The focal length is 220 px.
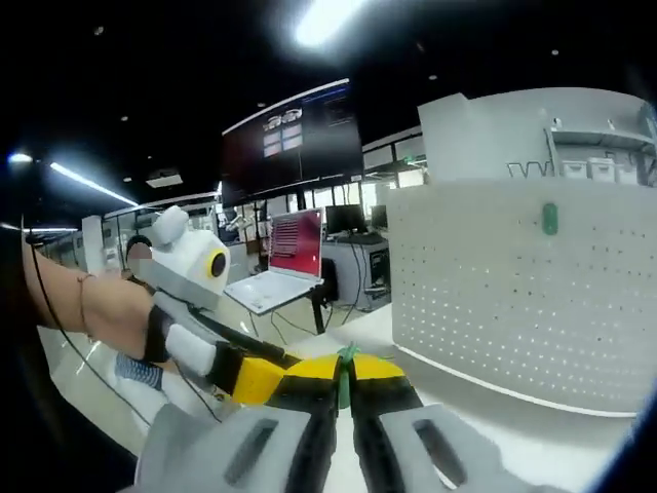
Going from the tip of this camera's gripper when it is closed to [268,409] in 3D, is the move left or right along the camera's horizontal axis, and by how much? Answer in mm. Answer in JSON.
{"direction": "left", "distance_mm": 35}

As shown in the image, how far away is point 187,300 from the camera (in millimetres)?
135

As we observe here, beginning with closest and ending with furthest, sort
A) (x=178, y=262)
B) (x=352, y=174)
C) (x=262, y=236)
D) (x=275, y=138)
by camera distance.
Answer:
(x=178, y=262) → (x=352, y=174) → (x=275, y=138) → (x=262, y=236)

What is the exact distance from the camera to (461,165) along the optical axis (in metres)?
2.296

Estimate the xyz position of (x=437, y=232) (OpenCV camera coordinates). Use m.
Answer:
(0.169, -0.035, 0.358)

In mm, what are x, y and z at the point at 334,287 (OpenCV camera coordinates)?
(-106, 455, 2826)

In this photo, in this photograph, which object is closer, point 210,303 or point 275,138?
point 210,303

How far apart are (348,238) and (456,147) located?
1.896 m

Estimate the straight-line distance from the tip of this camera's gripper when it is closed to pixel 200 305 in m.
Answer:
0.134

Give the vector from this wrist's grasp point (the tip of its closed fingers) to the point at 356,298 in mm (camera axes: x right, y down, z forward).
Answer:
(168, 515, 2529)

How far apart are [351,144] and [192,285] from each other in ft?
1.847

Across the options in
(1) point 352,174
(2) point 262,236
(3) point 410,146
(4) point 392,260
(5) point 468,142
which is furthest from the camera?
(2) point 262,236

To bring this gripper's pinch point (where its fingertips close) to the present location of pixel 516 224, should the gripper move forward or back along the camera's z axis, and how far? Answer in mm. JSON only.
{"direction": "forward", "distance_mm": 110}

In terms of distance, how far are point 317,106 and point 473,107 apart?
266.4 cm

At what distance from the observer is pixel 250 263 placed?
4415mm

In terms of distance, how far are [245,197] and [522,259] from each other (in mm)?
835

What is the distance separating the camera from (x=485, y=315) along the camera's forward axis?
30.0 cm

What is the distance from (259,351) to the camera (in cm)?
18.2

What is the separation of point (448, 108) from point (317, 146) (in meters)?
2.669

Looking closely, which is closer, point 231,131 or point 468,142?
point 231,131

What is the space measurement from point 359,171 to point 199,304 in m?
0.531

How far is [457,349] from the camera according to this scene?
13.86 inches

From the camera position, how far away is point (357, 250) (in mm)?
2552

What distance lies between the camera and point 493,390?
0.902 feet

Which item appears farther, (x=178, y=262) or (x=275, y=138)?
(x=275, y=138)

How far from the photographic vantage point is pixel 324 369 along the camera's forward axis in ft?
0.278

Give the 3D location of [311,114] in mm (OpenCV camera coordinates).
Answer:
(-98, -440, 590)
